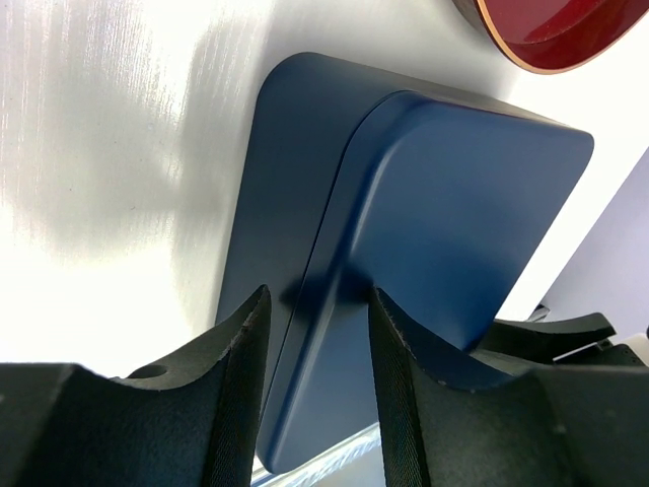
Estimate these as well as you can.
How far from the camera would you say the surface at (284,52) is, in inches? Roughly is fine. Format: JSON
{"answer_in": 5}

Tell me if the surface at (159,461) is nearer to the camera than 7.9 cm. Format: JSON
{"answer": true}

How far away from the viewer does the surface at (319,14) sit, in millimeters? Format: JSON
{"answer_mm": 136}

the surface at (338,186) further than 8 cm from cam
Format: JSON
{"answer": true}

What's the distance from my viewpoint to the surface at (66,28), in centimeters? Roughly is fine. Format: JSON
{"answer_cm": 10}

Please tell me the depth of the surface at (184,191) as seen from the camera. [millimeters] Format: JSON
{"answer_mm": 143}

